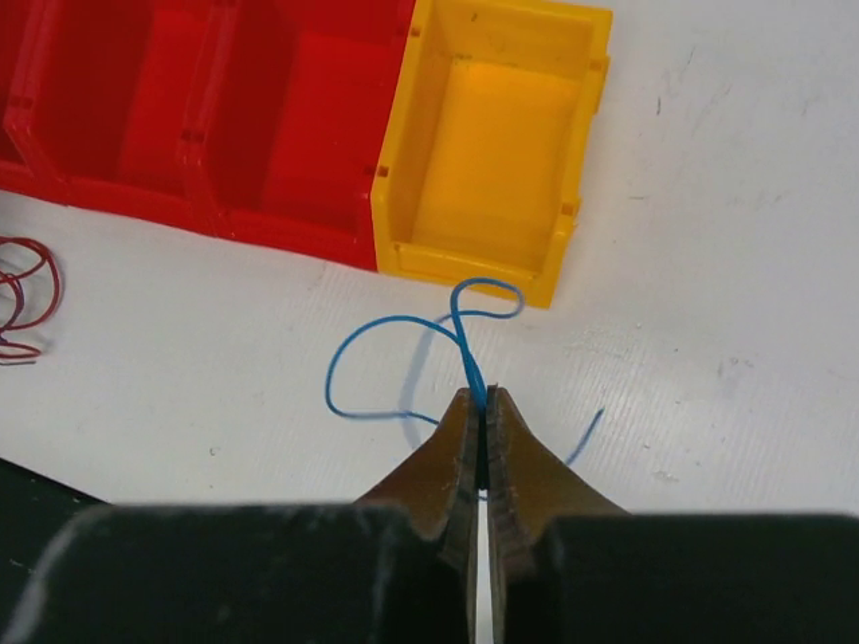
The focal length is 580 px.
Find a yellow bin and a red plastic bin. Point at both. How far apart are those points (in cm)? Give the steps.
Yellow bin: pixel (505, 66), depth ~ 42.0 cm
Red plastic bin: pixel (295, 97), depth ~ 43.5 cm
Gap in the image plane ~ 15.8 cm
Depth gap = 43.5 - 42.0 = 1.5 cm
Straight-line distance = sqrt(gap in the image plane**2 + depth gap**2) = sqrt(15.8**2 + 1.5**2) = 15.9 cm
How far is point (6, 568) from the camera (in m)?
0.444
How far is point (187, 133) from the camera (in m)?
0.360
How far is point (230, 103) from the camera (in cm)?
37.7
